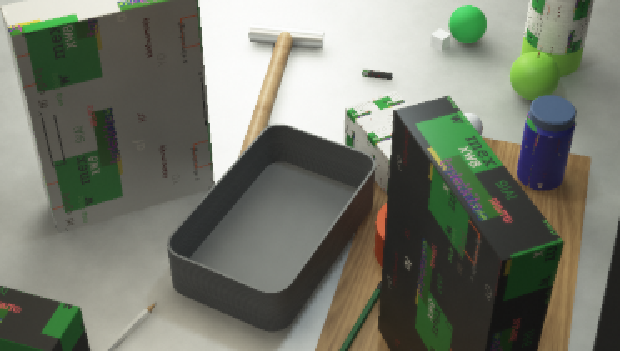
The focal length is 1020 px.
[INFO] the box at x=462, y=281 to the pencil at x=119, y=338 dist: 42.8 cm
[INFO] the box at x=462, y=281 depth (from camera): 87.5 cm
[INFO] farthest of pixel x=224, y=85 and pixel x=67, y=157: pixel x=224, y=85
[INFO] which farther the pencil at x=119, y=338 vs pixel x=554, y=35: pixel x=554, y=35
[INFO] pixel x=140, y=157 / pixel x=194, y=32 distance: 17.7 cm
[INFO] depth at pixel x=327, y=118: 140.7 cm
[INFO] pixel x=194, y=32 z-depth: 113.8 cm
